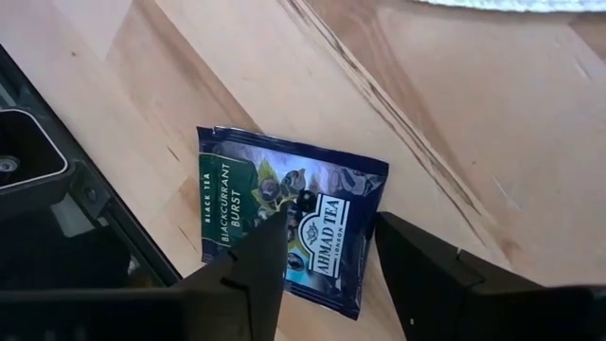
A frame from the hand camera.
(1) Does the end effector need a leftward or rightward shift to align with the dark sachet?
Solution: Left
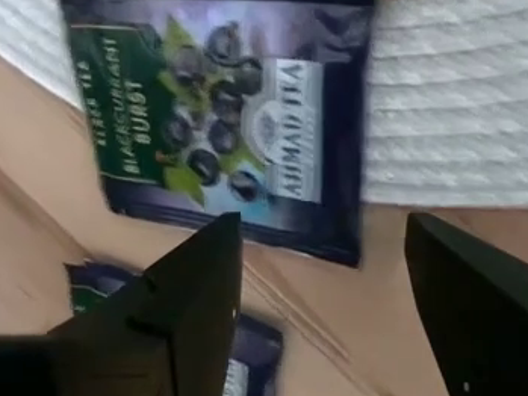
(2) Does the end effector need a leftward or rightward shift to align with the dark tea sachet at (221, 58)?
Solution: Left
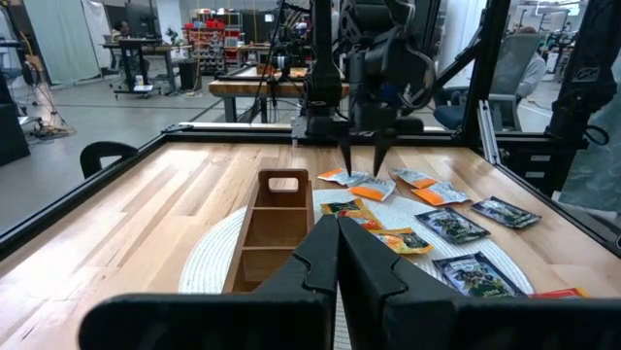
(3) Does the end effector need a leftward or rightward shift to align with the wooden box at (278, 219)?
Solution: Left
